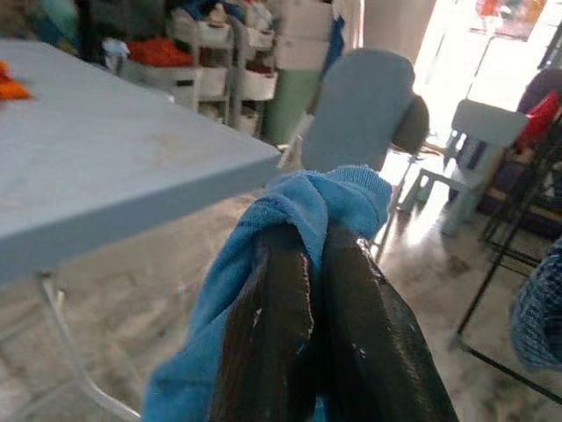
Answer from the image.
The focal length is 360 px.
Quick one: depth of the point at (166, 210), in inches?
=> It's 14.5 in away.
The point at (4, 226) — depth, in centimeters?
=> Roughly 25.3 cm from the viewpoint.
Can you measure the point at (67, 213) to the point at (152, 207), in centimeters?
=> Estimated: 8.0 cm.
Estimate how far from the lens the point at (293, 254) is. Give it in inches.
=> The camera is 2.8 in from the point at (293, 254).
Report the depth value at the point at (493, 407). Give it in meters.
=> Roughly 1.011 m.
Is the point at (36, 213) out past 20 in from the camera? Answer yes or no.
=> No.
